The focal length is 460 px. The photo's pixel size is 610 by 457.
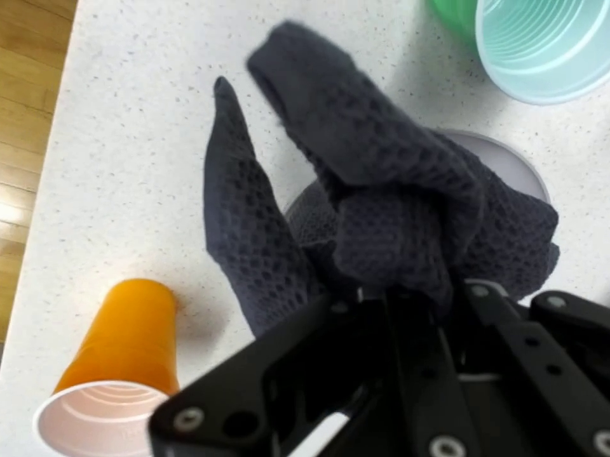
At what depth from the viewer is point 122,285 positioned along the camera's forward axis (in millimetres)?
392

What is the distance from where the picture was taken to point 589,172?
15.72 inches

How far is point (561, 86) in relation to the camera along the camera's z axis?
0.232 m

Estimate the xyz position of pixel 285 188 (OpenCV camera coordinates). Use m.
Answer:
(-0.015, -0.031, 0.368)

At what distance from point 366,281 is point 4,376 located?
1.446 ft

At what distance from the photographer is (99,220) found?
0.363m

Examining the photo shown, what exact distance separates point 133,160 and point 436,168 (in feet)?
0.891

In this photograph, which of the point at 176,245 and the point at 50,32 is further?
the point at 50,32

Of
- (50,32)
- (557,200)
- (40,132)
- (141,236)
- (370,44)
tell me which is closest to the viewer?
(370,44)

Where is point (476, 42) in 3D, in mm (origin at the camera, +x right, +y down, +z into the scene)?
(77, -84, 203)

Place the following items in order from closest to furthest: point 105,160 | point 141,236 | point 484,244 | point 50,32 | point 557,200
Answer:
point 484,244
point 105,160
point 141,236
point 557,200
point 50,32

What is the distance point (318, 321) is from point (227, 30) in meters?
0.242

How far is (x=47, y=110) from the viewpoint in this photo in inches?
45.43

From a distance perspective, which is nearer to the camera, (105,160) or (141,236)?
(105,160)

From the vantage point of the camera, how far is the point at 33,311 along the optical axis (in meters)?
0.403

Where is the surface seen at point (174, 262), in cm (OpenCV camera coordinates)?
(-10.8, 2.8, 39.3)

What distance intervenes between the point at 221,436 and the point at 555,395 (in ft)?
0.189

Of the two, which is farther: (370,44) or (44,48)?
(44,48)

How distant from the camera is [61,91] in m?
0.306

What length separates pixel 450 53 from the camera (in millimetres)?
324

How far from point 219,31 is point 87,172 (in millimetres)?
139

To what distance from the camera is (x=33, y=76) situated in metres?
1.107

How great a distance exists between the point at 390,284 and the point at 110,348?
0.259 meters
